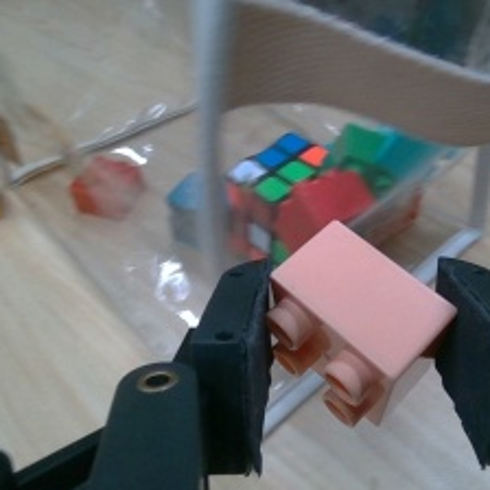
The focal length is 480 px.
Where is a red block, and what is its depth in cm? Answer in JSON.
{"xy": [333, 197], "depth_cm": 20.2}
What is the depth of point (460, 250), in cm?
28.9
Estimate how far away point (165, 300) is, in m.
0.26
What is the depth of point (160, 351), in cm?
23.3
